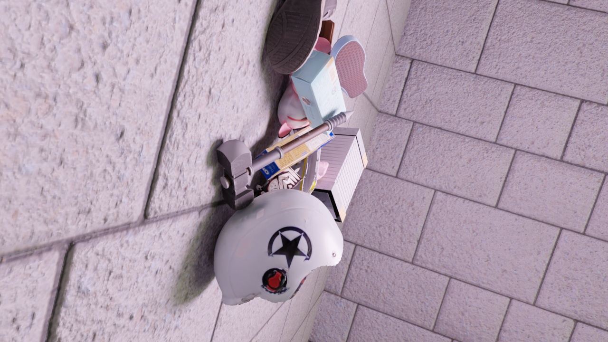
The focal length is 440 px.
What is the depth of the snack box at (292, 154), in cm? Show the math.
Endpoints: (260, 171), (330, 131)
True span ~ 17.7 cm
Apparent span = sqrt((330 - 260)**2 + (171 - 131)**2) = 81 px
Depth = focal length * true span / apparent span = 440 * 17.7 / 81 = 96.1 cm
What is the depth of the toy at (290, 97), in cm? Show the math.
Endpoints: (318, 37), (292, 131)
True span ~ 21.3 cm
Apparent span = sqrt((318 - 292)**2 + (131 - 37)**2) = 98 px
Depth = focal length * true span / apparent span = 440 * 21.3 / 98 = 95.6 cm
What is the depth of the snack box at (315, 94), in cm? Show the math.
Endpoints: (313, 51), (338, 114)
True span ~ 13.5 cm
Apparent span = sqrt((338 - 313)**2 + (114 - 51)**2) = 68 px
Depth = focal length * true span / apparent span = 440 * 13.5 / 68 = 87.4 cm
